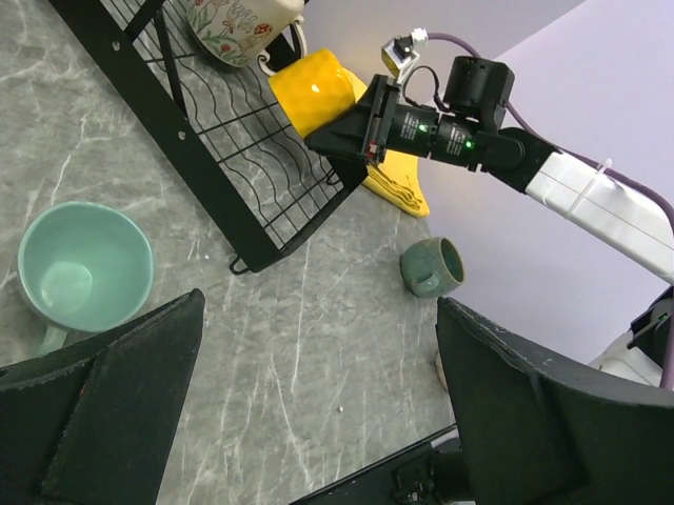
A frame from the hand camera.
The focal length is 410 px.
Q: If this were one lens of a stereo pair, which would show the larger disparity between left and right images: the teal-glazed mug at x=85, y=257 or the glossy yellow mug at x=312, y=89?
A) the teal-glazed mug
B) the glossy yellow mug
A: A
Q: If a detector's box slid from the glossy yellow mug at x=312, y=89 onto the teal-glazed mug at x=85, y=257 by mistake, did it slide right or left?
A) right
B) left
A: B
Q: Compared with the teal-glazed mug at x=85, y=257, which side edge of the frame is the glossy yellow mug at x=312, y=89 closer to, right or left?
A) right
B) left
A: A
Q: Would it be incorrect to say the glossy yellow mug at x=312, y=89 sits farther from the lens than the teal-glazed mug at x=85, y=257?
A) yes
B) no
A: B
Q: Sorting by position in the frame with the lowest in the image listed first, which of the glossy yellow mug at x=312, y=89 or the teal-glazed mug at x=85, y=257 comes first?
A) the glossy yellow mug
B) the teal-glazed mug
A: B
